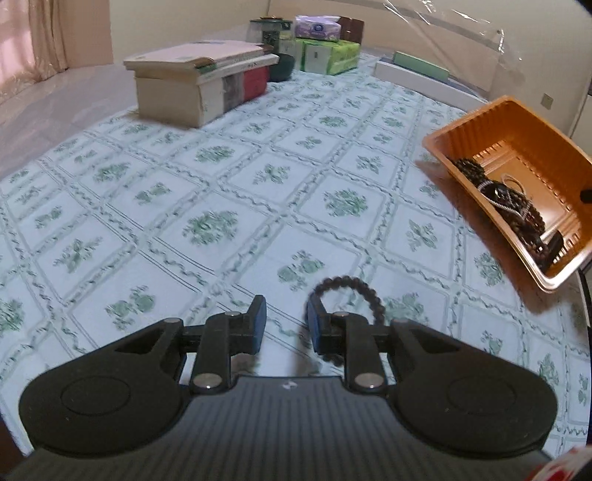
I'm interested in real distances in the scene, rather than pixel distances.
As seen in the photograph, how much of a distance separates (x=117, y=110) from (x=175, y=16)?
3.218 ft

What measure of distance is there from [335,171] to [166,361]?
0.918ft

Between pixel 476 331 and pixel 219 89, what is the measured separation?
0.447 meters

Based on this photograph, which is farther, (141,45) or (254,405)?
(141,45)

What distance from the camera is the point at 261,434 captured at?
4.3 centimetres

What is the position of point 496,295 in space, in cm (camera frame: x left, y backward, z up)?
(-19.4, -20.3, -5.6)

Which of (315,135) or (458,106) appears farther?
(458,106)

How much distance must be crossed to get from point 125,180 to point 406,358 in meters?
0.311

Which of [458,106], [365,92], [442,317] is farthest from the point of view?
[458,106]

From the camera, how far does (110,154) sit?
1.002 feet

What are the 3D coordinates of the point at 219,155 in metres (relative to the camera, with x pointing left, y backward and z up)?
(0.085, -0.314, 0.096)

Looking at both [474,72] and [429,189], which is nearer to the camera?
[429,189]

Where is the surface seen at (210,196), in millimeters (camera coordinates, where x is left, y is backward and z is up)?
(77, -259, 38)

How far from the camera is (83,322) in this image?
0.149 metres

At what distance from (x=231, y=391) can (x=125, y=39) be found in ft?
4.387

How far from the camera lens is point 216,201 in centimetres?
25.4

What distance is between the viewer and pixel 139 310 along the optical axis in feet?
0.547

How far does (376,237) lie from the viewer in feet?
0.790

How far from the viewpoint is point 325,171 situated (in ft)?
1.009

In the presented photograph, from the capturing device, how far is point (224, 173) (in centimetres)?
28.8

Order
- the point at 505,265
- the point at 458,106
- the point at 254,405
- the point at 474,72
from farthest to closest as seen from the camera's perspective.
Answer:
1. the point at 474,72
2. the point at 458,106
3. the point at 505,265
4. the point at 254,405

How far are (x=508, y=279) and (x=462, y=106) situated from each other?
638 mm

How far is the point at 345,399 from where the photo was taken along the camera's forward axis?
5.4 centimetres
